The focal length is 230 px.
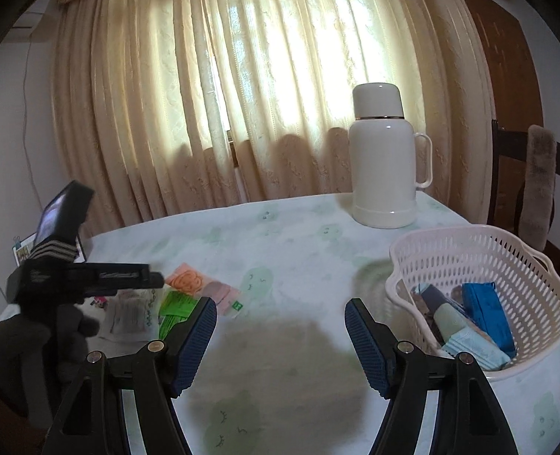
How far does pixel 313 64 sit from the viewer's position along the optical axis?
71.7 cm

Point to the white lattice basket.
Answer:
(531,286)

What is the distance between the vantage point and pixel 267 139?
2.620ft

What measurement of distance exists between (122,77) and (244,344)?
1.168m

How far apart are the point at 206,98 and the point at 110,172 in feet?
1.962

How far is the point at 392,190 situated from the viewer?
33.8 centimetres

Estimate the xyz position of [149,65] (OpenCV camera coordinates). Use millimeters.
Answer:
(-557, -709, 678)

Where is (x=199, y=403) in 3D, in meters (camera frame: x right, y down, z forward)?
(-0.066, 0.143, 0.138)

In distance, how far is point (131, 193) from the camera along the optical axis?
0.934 metres

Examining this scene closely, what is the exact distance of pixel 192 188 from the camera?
0.986 meters

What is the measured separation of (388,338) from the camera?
0.245 ft

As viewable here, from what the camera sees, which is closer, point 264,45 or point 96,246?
point 96,246

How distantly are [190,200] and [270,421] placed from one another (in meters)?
1.007

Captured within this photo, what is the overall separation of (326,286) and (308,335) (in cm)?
7.4

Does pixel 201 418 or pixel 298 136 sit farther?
pixel 298 136

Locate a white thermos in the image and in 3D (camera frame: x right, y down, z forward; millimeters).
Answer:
(384, 163), at (166, -103, 327)

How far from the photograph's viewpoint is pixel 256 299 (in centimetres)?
25.6

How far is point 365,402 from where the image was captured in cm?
12.2
